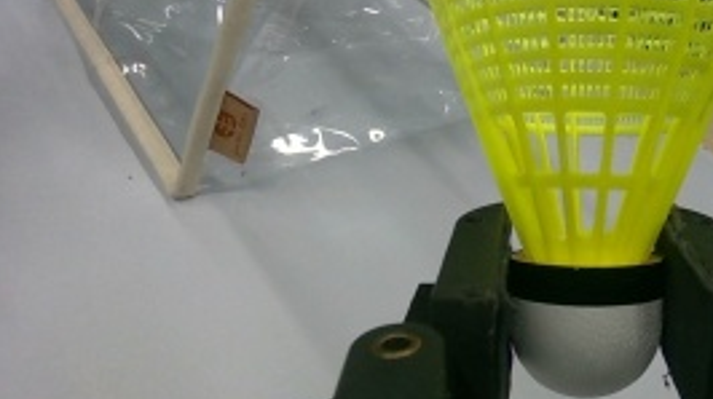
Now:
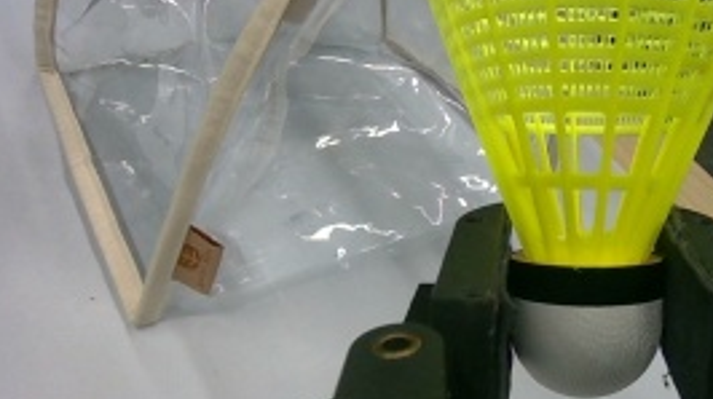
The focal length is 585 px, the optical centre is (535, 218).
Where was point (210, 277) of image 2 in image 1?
[245, 144]
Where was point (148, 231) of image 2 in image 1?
[174, 124]
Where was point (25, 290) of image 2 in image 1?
[64, 169]
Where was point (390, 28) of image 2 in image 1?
out of view
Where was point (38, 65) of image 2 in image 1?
out of view
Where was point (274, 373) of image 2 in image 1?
[311, 237]
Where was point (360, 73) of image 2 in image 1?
out of view
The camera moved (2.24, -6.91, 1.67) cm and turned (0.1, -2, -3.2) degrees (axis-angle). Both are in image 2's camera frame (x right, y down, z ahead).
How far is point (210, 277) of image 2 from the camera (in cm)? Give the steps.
Match in image 1: (245, 144)
Lens distortion: small
Without the rotation = (245, 144) rotated by (-0.1, 2, 3.2) degrees = (275, 131)
Disparity in y = 131 − 277 = -146 px
Pixels from centre = 131 − 218 = -87 px
Depth = (focal length × move down − pixels from centre × move ahead) ÷ disparity = (585 × (-6.91) − (-87) × 1.67) ÷ (-146) = (-4042.35 − (-145.29)) ÷ (-146) = -3897.06 ÷ (-146) = 26.7 cm
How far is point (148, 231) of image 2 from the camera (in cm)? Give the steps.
Match in image 1: (174, 124)
Lens distortion: small
Without the rotation = (174, 124) rotated by (-0.1, 2, 3.2) degrees = (207, 108)
Disparity in y = 108 − 231 = -123 px
Pixels from centre = 108 − 218 = -110 px
Depth = (focal length × move down − pixels from centre × move ahead) ÷ disparity = (585 × (-6.91) − (-110) × 1.67) ÷ (-123) = (-4042.35 − (-183.7)) ÷ (-123) = -3858.65 ÷ (-123) = 31.4 cm
